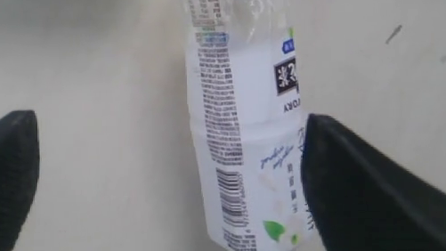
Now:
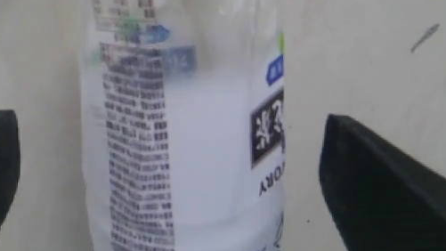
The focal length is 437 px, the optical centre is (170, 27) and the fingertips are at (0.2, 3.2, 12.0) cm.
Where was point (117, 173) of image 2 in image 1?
[207, 100]
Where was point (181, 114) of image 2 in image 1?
[238, 64]
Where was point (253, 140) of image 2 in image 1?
[277, 80]
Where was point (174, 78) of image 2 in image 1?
[233, 46]
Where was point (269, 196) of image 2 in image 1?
[291, 114]
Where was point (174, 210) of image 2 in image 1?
[238, 116]
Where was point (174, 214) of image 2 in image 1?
[238, 118]
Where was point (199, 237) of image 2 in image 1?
[253, 130]
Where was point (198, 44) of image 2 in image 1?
[243, 30]
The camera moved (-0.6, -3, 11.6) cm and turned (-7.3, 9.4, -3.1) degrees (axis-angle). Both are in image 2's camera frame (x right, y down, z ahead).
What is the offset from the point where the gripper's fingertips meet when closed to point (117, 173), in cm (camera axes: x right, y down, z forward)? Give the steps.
In image 1: (207, 100)
Lens distortion: small
Without the rotation = (207, 100) rotated by (7.3, -9.4, 3.1) degrees = (133, 44)
Shift in y = 44 - 173 = -129 px
Pixels from centre = 44 - 27 = 17 px
Depth = (focal length · move down - pixels from centre · move ahead) / shift = (437 · (-3) - 17 · 11.6) / (-129) = (-1311 - 197.2) / (-129) = -1508.2 / (-129) = 11.7 cm
Right of the camera = (x - centre x) · depth / focal length = (117 - 170) · 11.7 / 437 = -1.4 cm
Down from the camera = (y - centre y) · depth / focal length = (173 - 27) · 11.7 / 437 = 3.9 cm
Offset = (right, down, depth) - fingertips = (-1.4, 3.9, 11.7) - (0.2, 3.2, 12.0) = (-1.6, 0.7, -0.3) cm
Would closing now pinch that exact spot? yes
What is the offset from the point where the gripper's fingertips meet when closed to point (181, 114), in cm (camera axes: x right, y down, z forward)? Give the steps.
In image 1: (238, 64)
Lens distortion: small
Without the rotation = (238, 64) rotated by (7.3, -9.4, 3.1) degrees = (165, 10)
Shift in y = 10 - 114 = -104 px
Pixels from centre = 10 - 27 = -17 px
Depth = (focal length · move down - pixels from centre · move ahead) / shift = (437 · (-3) - (-17) · 11.6) / (-104) = (-1311 - (-197.2)) / (-104) = -1113.8 / (-104) = 10.7 cm
Right of the camera = (x - centre x) · depth / focal length = (181 - 170) · 10.7 / 437 = 0.3 cm
Down from the camera = (y - centre y) · depth / focal length = (114 - 27) · 10.7 / 437 = 2.1 cm
Offset = (right, down, depth) - fingertips = (0.3, 2.1, 10.7) - (0.2, 3.2, 12.0) = (0.1, -1.1, -1.3) cm
Would closing now pinch that exact spot? maybe
